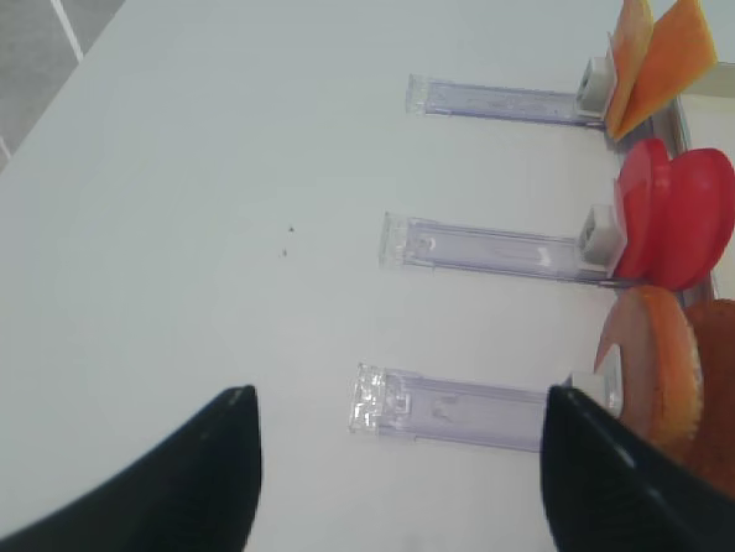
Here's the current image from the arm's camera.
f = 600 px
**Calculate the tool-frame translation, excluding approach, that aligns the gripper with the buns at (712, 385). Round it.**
right: 14 cm, down: 8 cm

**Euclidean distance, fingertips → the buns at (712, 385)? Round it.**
about 21 cm

